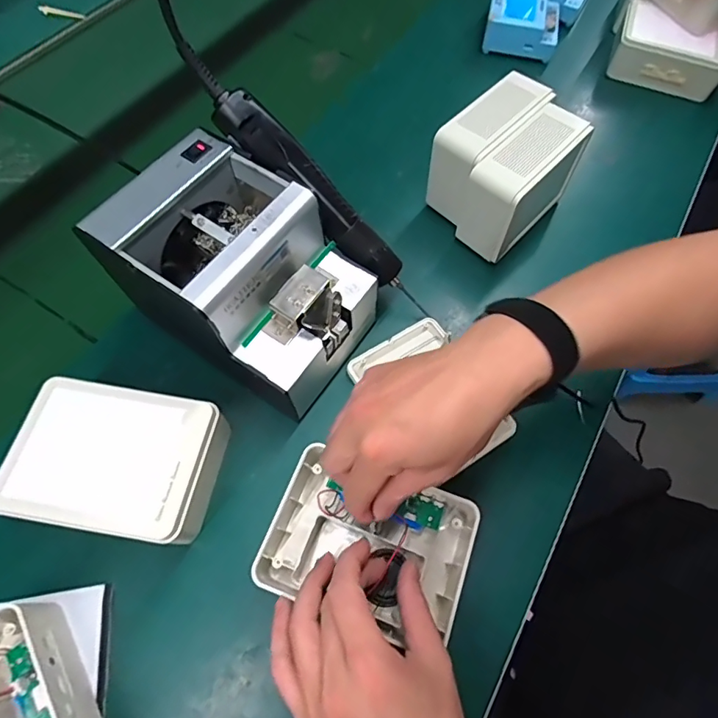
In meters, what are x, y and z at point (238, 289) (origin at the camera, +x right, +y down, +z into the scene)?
(-0.083, -0.050, 0.334)

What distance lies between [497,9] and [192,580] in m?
0.743

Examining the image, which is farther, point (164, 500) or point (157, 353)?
point (157, 353)

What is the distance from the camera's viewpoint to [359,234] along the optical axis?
41.5 cm

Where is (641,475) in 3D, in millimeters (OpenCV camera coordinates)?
(319, 129, 522)

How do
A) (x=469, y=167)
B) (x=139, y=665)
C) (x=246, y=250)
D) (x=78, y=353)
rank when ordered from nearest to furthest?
(x=246, y=250), (x=139, y=665), (x=469, y=167), (x=78, y=353)

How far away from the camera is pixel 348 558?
0.309 m

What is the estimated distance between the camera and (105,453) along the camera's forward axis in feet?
1.223

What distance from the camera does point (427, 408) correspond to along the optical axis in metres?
0.270

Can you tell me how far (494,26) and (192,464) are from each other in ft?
2.126

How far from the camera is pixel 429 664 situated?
0.283m

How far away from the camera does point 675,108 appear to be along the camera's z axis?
58.9cm

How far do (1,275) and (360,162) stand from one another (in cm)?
40.4

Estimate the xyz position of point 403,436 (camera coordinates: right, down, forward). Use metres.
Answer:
(0.026, 0.043, 0.271)

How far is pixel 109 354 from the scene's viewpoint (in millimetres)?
471

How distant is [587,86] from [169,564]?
28.95 inches

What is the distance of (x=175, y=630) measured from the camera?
0.369 m

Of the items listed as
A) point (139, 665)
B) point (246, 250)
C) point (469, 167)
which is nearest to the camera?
point (246, 250)

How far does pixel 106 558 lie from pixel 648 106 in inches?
31.19

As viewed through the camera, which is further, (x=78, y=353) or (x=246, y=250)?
(x=78, y=353)

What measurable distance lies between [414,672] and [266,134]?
0.373 metres

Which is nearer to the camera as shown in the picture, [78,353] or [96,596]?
[96,596]

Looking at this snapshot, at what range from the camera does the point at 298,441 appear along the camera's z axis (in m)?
0.432
